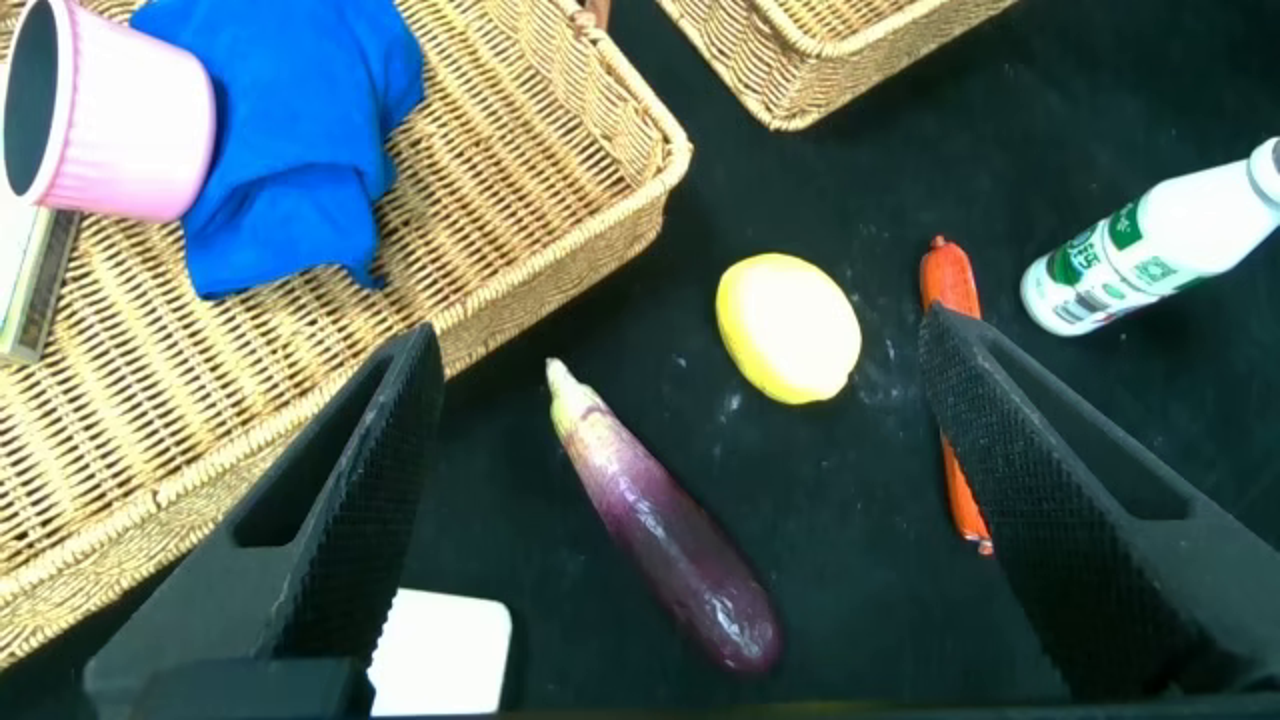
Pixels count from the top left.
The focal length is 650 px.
- the eggplant located at 665,531 grasp width: 3.7 centimeters.
- the eggplant located at 665,531 long side: 16.6 centimeters.
- the eggplant located at 665,531 distance from lens: 28.6 centimeters.
